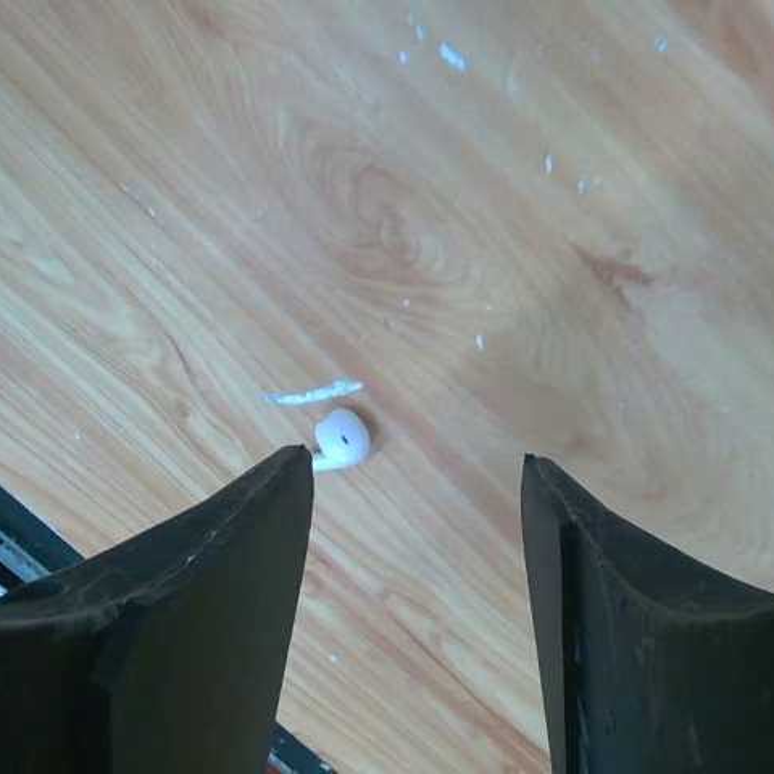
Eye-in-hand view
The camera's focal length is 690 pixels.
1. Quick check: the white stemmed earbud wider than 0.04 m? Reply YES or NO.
NO.
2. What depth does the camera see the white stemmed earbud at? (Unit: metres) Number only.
0.214
